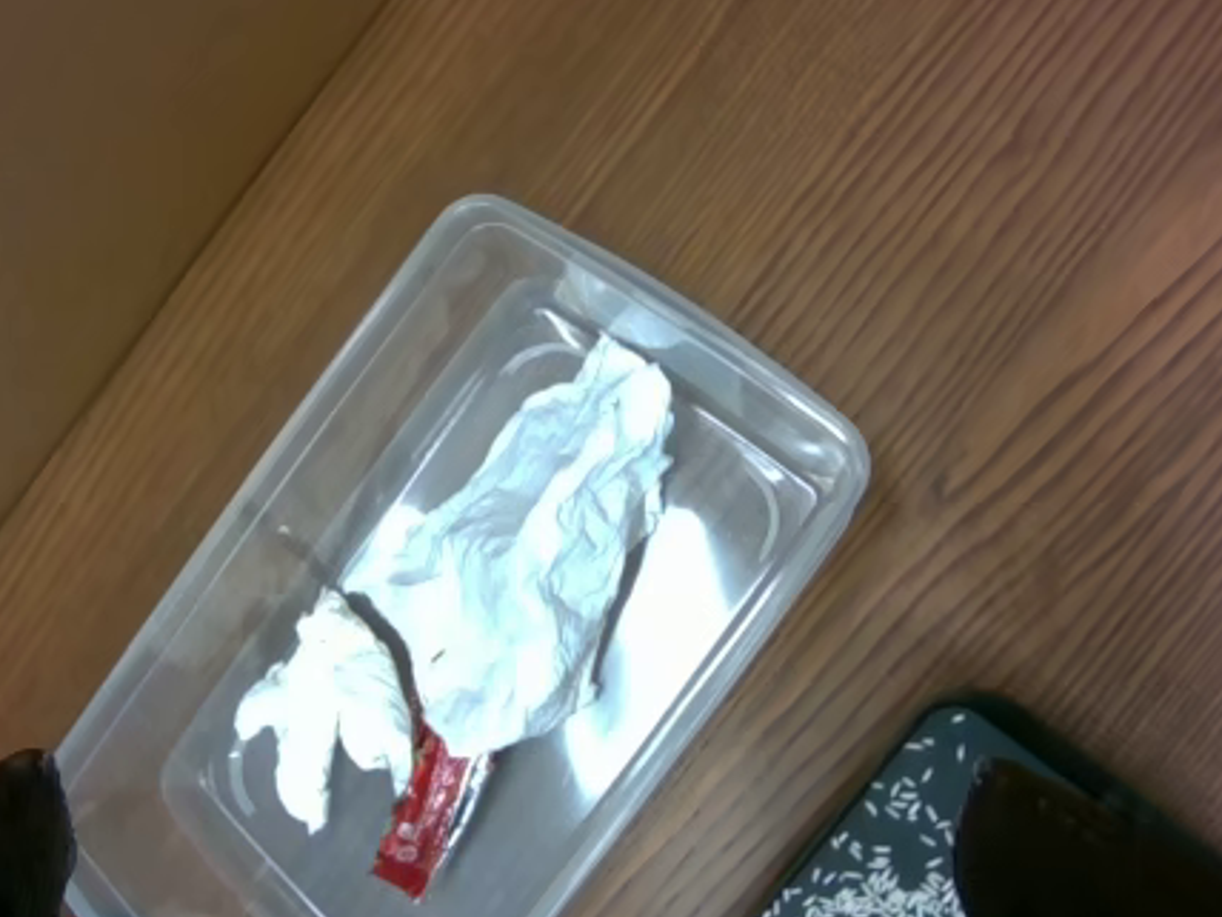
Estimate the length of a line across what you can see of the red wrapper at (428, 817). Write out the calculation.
True span ~ 5.6 cm
Edges: (402, 888), (451, 757)
Span in the image = sqrt((451 - 402)**2 + (888 - 757)**2) = 140 px
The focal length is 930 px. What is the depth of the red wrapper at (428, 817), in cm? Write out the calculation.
Depth = focal length * true span / span in the image = 930 * 5.6 / 140 = 37.2 cm
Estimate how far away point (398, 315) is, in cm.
37.9
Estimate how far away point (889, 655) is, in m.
0.377
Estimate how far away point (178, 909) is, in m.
0.428
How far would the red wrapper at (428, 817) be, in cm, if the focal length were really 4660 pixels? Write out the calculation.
Depth = focal length * true span / span in the image = 4660 * 5.6 / 140 = 186.4 cm
